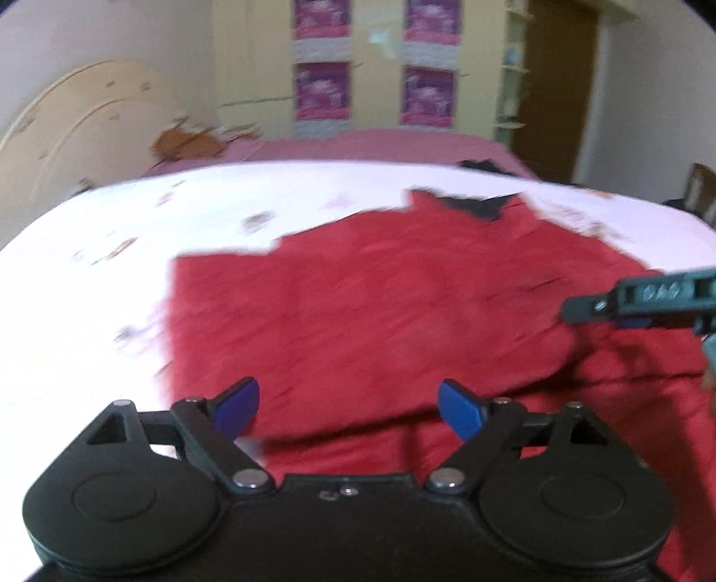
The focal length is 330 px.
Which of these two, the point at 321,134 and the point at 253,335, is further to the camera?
the point at 321,134

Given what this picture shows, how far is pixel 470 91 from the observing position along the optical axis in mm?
1938

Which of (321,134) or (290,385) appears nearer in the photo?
(290,385)

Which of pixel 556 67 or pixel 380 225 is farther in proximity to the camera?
pixel 556 67

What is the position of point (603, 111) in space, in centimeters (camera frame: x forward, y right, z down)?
(214.0, 247.2, -187.1)

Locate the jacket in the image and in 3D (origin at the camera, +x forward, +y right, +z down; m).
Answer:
(381, 305), at (0.242, 0.021, 0.003)

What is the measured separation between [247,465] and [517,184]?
59.6 cm

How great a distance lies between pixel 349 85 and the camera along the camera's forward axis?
1.926 metres

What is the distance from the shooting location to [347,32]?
166.6cm

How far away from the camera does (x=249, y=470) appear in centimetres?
6.2

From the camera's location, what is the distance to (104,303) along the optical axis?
0.270 meters

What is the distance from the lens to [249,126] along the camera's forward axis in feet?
6.818

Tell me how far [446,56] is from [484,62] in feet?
0.972

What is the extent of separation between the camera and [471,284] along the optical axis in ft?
0.866

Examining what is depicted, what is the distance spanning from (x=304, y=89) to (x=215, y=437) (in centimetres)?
239.7

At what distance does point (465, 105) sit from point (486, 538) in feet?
8.475

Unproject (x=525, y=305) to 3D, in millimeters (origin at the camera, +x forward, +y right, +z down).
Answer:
(243, 140, 4)

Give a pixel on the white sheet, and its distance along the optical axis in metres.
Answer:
(134,269), 0.312 metres

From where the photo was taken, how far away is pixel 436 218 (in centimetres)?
35.2
